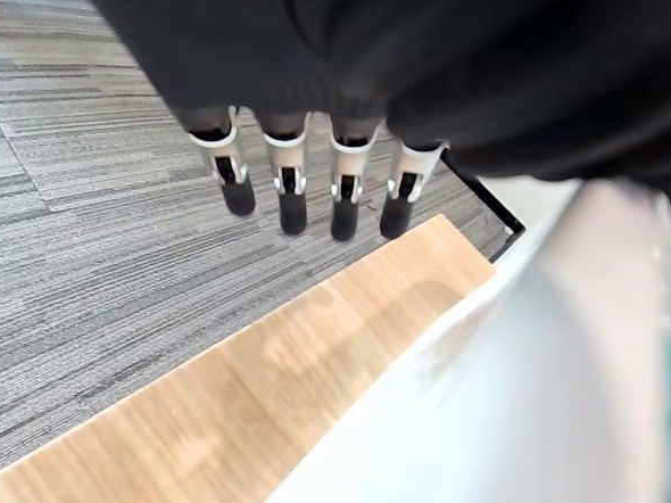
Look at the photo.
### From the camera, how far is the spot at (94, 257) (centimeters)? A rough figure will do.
Roughly 55 centimeters.

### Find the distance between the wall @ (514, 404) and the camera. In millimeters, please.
Roughly 48 millimeters.

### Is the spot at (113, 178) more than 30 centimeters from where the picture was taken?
Yes.

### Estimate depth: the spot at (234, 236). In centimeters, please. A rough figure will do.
Roughly 68 centimeters.

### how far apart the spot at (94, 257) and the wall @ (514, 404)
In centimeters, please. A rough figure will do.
Roughly 65 centimeters.

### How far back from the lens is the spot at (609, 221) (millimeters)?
Roughly 72 millimeters.

